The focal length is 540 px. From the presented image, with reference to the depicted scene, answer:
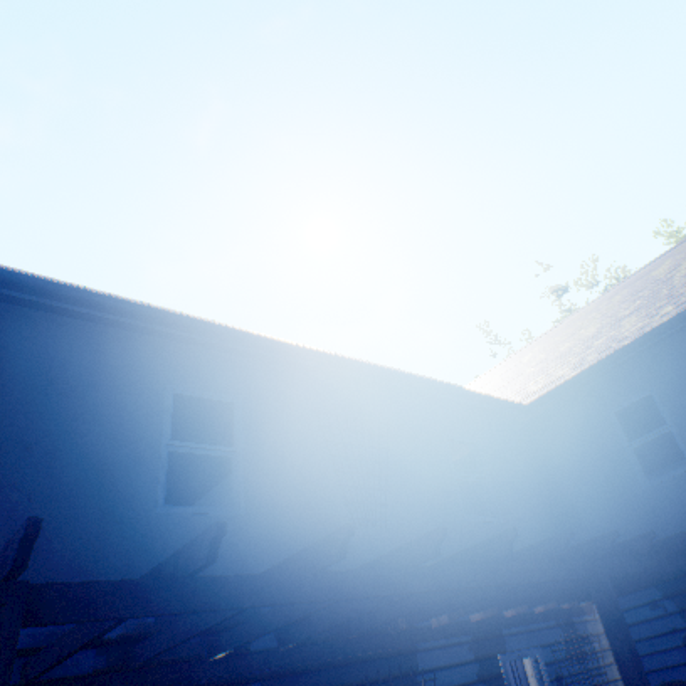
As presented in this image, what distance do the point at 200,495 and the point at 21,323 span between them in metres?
6.83

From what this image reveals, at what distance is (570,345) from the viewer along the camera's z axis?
43.8 ft

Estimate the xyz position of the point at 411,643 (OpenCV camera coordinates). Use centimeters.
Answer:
(94, 387, 724)

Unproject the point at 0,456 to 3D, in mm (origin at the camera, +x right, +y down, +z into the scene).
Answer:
(-3251, 1069, 5795)

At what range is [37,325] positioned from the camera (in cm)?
667

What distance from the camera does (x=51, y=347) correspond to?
662cm

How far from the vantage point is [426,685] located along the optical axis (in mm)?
7114

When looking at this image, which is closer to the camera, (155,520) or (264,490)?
(155,520)

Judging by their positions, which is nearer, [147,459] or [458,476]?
[147,459]

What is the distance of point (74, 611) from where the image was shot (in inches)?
105

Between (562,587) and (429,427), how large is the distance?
3.51 m

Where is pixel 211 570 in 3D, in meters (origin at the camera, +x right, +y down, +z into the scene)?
(-1.39, 2.47, 6.35)

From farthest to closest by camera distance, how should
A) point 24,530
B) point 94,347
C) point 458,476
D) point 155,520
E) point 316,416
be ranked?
1. point 458,476
2. point 316,416
3. point 94,347
4. point 155,520
5. point 24,530

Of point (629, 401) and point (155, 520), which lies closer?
point (155, 520)

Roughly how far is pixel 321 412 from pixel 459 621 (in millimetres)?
3605

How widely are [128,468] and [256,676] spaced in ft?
8.47

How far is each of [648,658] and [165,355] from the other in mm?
9142

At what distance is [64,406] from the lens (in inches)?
251

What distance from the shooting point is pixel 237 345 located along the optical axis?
7.99m

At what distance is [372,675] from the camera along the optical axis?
678 cm

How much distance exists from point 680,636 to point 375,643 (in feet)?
17.8

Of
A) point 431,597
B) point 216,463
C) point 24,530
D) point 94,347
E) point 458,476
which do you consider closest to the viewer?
point 24,530

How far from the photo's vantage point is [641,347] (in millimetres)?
9682
